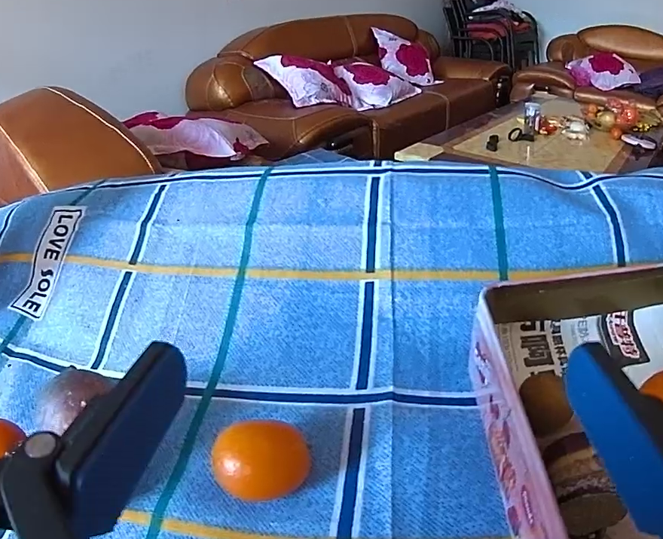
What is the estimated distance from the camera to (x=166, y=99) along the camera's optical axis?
2.221 m

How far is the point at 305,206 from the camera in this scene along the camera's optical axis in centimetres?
29.3

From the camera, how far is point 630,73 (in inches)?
97.62

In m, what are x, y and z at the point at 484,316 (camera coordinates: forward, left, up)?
(0.192, -0.066, -0.021)

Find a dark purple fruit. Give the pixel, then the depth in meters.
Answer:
(74,392), 0.170 meters

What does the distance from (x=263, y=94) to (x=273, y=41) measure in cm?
44.2

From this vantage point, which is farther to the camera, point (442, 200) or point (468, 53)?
point (468, 53)

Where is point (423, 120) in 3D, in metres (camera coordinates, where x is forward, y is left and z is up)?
(2.272, -0.471, 0.767)

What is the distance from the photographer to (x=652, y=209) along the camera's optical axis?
253mm

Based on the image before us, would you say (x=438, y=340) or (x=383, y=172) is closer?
(x=438, y=340)

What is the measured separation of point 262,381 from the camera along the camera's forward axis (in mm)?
231

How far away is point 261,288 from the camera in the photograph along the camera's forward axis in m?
0.271

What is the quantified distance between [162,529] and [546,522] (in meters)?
0.144

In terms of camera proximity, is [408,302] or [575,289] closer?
[575,289]

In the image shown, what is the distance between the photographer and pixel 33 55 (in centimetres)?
160.6

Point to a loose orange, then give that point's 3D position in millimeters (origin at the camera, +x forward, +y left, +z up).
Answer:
(261,457), at (166, 28, -73)

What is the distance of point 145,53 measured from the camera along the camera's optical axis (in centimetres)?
203.4

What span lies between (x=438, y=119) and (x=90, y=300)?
238.8cm

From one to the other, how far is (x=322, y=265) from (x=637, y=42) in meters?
3.707
